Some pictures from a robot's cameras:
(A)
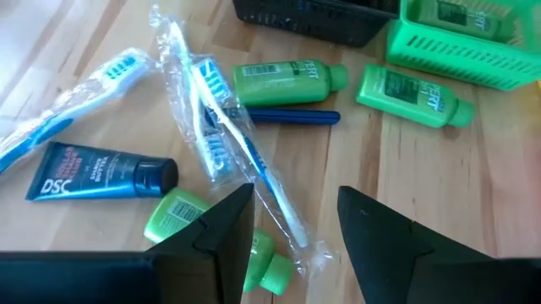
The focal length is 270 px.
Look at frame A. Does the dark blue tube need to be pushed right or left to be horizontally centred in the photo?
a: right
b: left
a: right
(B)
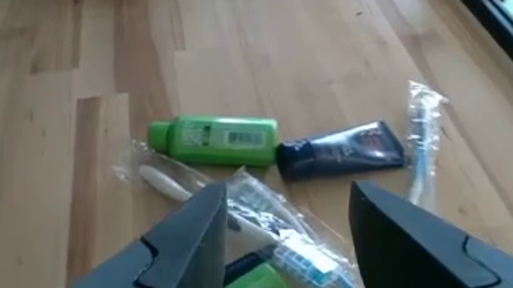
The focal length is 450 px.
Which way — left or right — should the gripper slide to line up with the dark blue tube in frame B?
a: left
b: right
b: right
